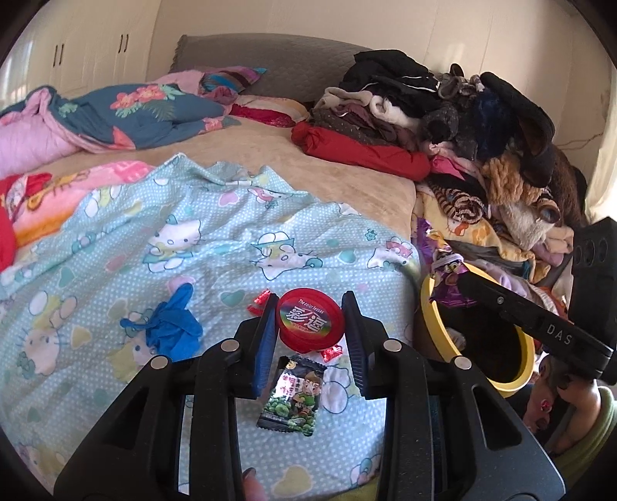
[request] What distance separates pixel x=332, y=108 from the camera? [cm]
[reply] 81.4 centimetres
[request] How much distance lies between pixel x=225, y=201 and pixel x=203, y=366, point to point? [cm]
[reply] 36.1 centimetres
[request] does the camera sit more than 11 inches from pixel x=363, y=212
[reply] yep
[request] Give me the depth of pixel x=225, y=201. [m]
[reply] 0.390 metres
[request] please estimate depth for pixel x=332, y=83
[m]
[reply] 1.218 metres
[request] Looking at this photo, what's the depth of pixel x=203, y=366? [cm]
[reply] 6.6 centimetres
